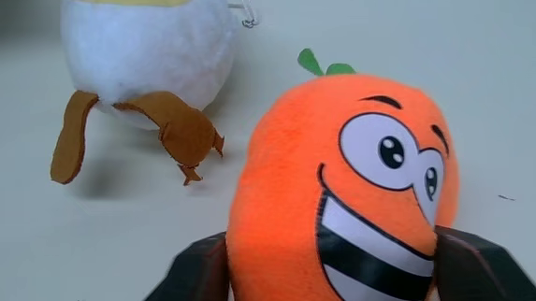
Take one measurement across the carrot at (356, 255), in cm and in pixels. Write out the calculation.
Physical size ≈ 5.2 cm
Opposite edges: (230, 217), (433, 279)
Size in pixels = √((433 − 230)² + (279 − 217)²) = 212 px
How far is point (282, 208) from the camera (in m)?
0.083
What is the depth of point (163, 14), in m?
0.123
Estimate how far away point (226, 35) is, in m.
0.142
